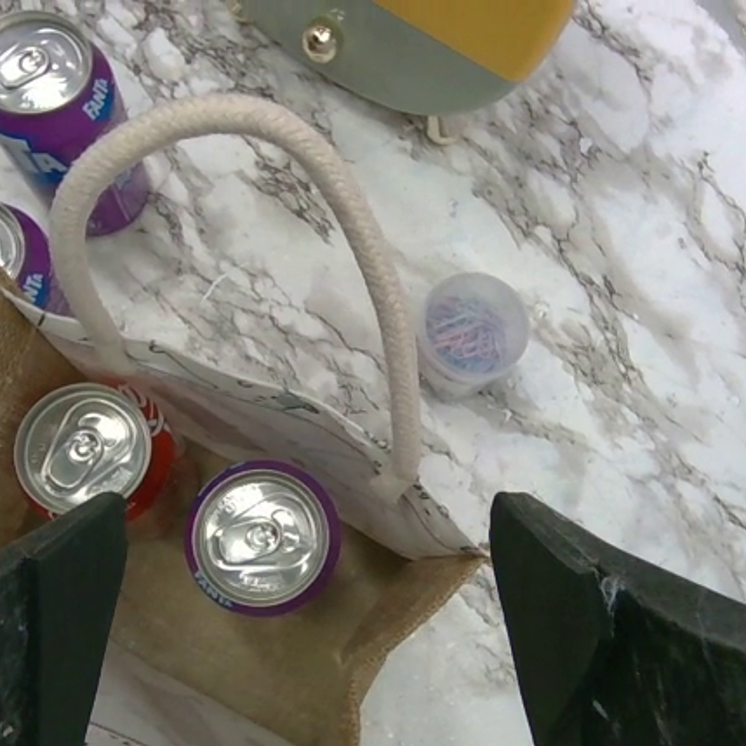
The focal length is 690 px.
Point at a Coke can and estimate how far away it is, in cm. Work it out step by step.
Pixel: (87, 442)
Opposite edges: (14, 449), (174, 452)
Size in the image = √((174 − 14)² + (452 − 449)²) = 160 px
Real size ≈ 6.2 cm
Distance from the camera = focal length × real size ÷ size in the image = 690 × 6.2 ÷ 160 = 26.7 cm
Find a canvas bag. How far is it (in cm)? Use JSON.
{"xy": [207, 686], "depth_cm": 36.6}
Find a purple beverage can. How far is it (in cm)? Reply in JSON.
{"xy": [46, 86], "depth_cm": 30.5}
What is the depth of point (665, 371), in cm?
42.2
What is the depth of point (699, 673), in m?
0.067
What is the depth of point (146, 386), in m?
0.290
